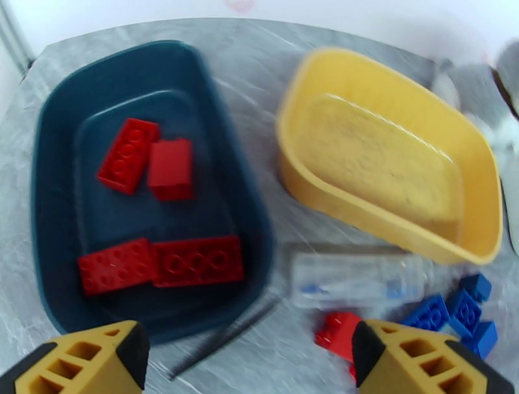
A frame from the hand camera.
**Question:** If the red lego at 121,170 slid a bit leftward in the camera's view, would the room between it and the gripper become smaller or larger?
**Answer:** larger

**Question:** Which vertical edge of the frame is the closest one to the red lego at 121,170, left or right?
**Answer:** left

